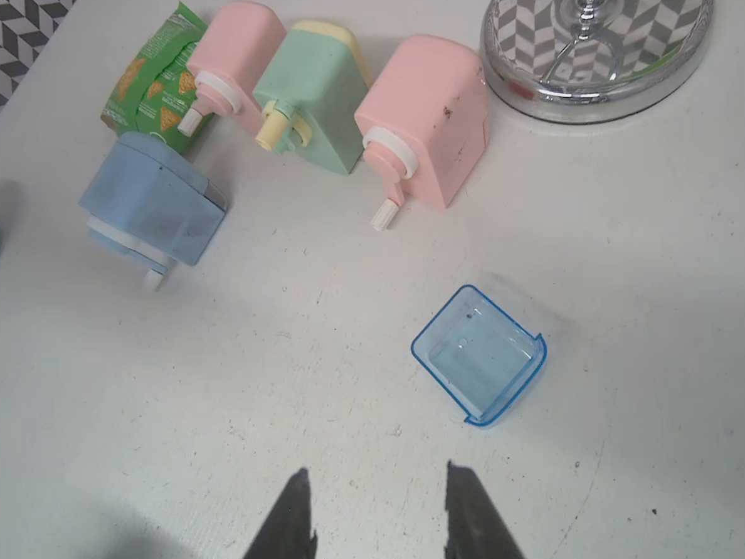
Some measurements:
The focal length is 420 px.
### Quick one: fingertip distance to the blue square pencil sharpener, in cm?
23.5 centimetres

